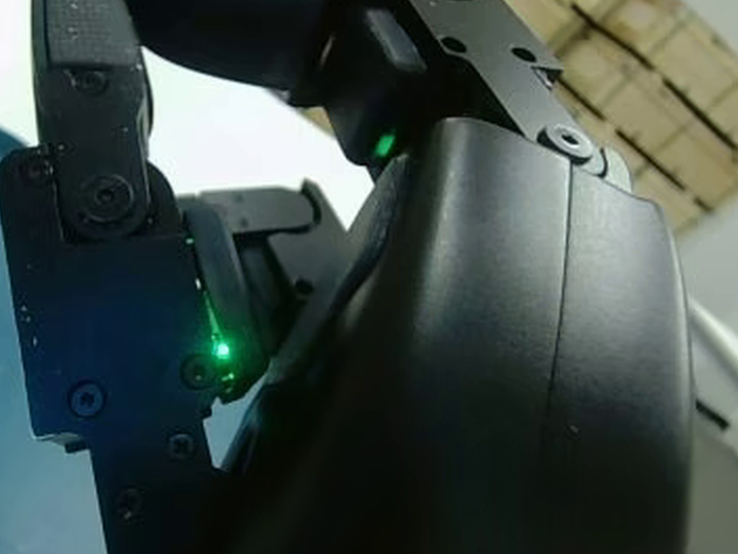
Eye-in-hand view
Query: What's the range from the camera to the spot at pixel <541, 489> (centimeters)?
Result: 6.0 cm.
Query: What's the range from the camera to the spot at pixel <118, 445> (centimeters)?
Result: 6.8 cm.
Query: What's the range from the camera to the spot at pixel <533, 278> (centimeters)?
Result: 7.0 cm.
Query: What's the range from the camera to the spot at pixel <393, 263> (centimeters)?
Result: 6.7 cm.
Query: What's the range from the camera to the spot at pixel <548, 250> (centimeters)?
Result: 7.3 cm.
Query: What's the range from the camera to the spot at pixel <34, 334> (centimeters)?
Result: 6.7 cm.
